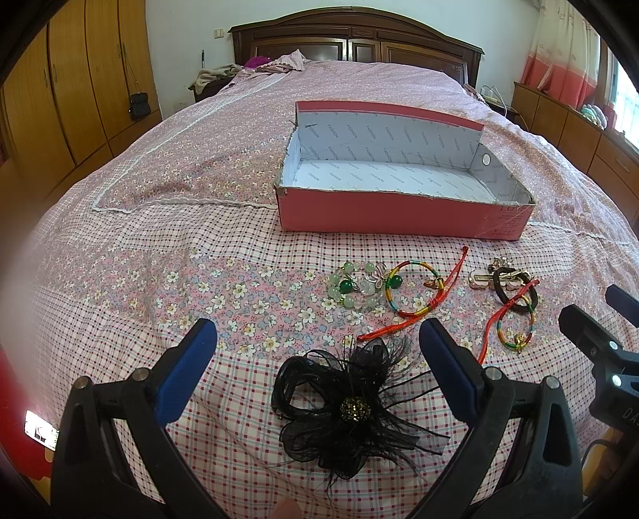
### Estimate the distance from the camera to the fluffy black flower clip at (347, 407). I need it in centimeters. Format: JSON
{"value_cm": 9.7}

### Tell me whether the surface at (179, 330) is closer to the camera than the long pink box at (399, 211). Format: JSON
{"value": true}

### Going by depth from the camera, is the surface at (320, 107) the nearer one relative to the surface at (133, 127)? Format: JSON
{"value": true}

### The surface at (376, 113) and the surface at (145, 298): which of them is farther from the lens? Format: JSON
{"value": "surface at (376, 113)"}

